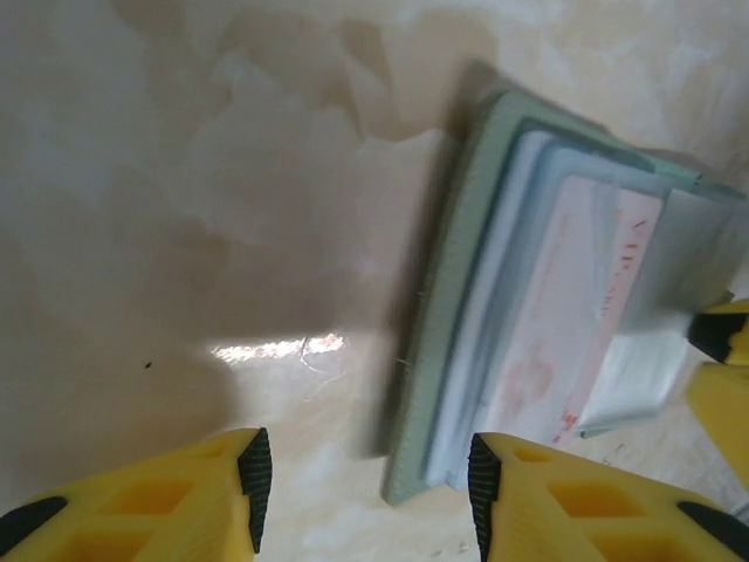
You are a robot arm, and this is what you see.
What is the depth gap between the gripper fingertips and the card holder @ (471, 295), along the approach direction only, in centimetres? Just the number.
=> 2.8
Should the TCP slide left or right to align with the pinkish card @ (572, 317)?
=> right
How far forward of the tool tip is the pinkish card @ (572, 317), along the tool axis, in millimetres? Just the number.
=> 44
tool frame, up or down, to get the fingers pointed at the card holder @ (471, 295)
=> up
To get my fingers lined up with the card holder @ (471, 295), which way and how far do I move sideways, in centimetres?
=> 2.4 to the right
